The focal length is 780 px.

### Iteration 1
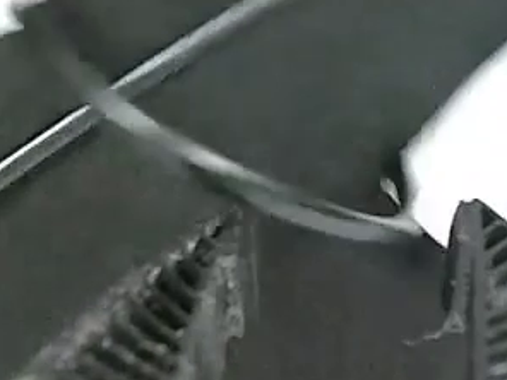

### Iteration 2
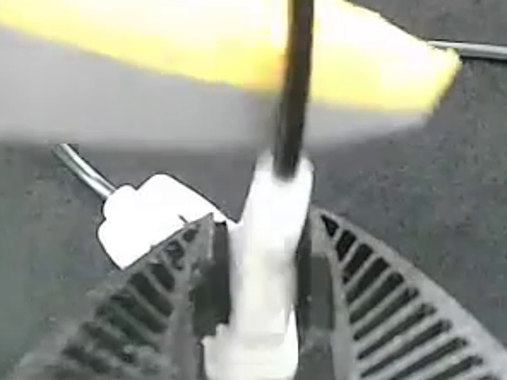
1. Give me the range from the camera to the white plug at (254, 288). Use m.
I'd estimate 0.126 meters.
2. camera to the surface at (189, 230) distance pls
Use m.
Estimated at 0.126 meters.
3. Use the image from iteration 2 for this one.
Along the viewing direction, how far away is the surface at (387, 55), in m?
I'd say 0.109 meters.
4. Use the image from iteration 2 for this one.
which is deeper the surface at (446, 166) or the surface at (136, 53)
The surface at (446, 166) is more distant.
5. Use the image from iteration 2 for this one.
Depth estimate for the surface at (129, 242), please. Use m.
It's 0.236 meters away.
